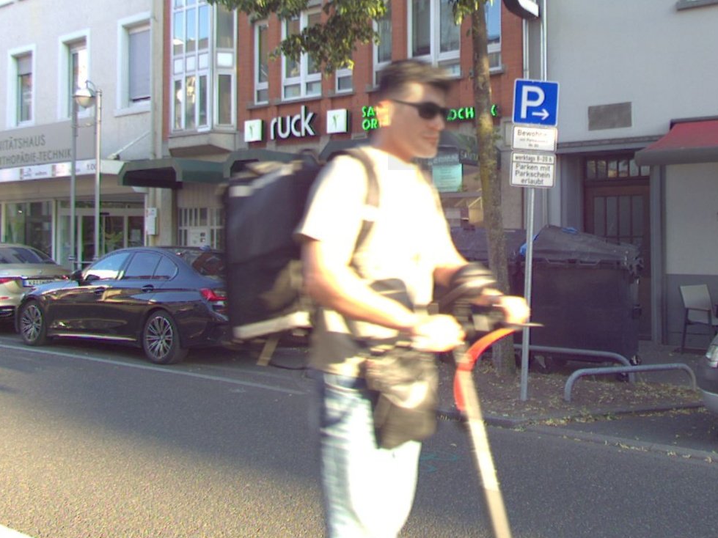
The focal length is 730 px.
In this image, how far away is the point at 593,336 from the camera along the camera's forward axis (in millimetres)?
7693

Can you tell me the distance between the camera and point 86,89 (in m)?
18.2

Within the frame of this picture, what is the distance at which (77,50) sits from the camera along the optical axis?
62.0 ft

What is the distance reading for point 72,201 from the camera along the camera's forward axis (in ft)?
62.5

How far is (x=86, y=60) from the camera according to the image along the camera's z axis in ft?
59.6

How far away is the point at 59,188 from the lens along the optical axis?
18081 mm

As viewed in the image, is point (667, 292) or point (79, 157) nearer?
point (667, 292)

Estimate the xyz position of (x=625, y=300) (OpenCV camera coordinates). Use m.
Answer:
(2.82, 0.32, 7.50)

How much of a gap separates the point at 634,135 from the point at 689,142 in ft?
5.83

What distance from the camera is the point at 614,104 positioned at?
1013 cm

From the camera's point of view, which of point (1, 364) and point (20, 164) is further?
point (20, 164)

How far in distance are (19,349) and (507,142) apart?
301 inches

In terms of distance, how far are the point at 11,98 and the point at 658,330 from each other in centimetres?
1795

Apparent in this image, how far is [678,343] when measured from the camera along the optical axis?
9.71m

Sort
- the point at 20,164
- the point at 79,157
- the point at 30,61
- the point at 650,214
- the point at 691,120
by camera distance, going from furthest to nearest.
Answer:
the point at 30,61
the point at 20,164
the point at 79,157
the point at 650,214
the point at 691,120

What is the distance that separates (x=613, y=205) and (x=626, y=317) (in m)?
3.38

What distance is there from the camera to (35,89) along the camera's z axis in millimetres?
19654

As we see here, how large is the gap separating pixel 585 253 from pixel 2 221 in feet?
57.5

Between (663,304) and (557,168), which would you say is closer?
(557,168)

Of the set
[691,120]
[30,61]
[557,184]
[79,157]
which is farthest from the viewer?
[30,61]

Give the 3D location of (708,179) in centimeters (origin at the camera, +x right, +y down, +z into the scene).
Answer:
(469, -117, 936)

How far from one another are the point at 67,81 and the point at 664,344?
52.0 ft

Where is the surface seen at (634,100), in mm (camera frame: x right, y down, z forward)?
(3917, -2309, 9909)
